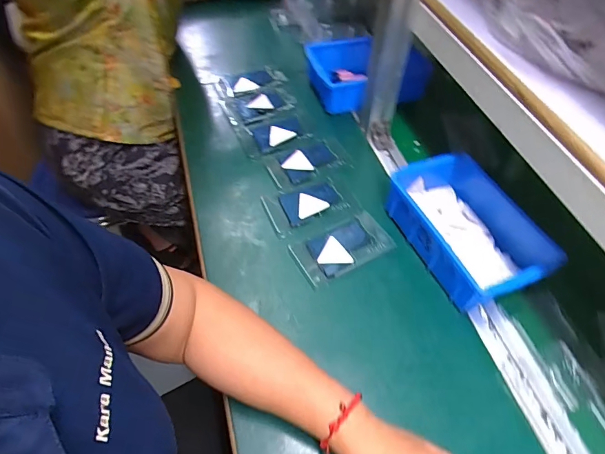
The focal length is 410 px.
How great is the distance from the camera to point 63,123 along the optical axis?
76.0 centimetres

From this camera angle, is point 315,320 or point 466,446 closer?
point 466,446

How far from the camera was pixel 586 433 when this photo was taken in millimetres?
424

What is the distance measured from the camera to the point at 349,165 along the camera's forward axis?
0.648m

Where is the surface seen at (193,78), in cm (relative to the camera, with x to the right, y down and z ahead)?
(-20.6, -28.2, 78.8)

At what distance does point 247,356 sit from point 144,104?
567mm

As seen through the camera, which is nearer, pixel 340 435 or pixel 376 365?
pixel 340 435

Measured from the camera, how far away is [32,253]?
246 mm

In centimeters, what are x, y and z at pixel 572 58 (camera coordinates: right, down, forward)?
(25.8, -16.0, 39.4)

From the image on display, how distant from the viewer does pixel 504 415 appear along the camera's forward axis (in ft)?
1.426

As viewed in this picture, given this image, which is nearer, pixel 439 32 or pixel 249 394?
pixel 249 394

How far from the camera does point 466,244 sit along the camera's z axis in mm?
554

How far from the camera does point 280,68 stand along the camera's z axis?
2.839 feet

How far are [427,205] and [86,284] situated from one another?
450 millimetres

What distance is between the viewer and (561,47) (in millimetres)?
381

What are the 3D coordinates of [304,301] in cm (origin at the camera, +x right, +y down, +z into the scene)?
(0.2, 9.2, 50.8)

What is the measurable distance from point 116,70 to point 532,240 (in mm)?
715

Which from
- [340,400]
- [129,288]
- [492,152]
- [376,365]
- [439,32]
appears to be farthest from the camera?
[492,152]

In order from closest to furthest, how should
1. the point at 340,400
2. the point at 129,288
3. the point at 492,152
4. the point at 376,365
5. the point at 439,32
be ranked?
the point at 129,288 → the point at 340,400 → the point at 376,365 → the point at 439,32 → the point at 492,152

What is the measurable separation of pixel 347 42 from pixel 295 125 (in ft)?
0.683

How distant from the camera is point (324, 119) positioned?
0.723 m

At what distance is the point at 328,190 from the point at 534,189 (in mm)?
439

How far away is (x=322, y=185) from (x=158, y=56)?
1.337 ft
